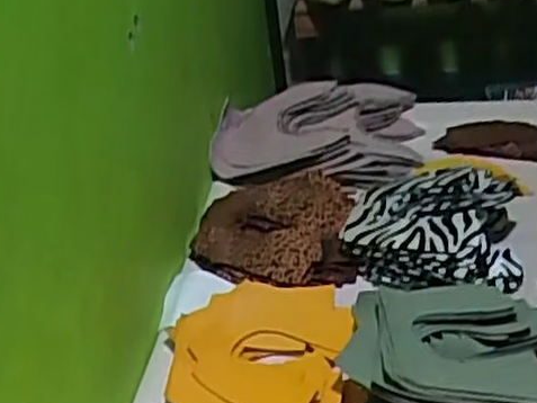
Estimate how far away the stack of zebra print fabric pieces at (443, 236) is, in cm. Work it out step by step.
Endpoints: (343, 228), (512, 228)
Real size ≈ 17.7 cm
Size in pixels = 512 − 343 = 169 px
Focal length ≈ 820 px
Distance = focal length × real size / size in pixels = 820 × 17.7 / 169 = 85.9 cm
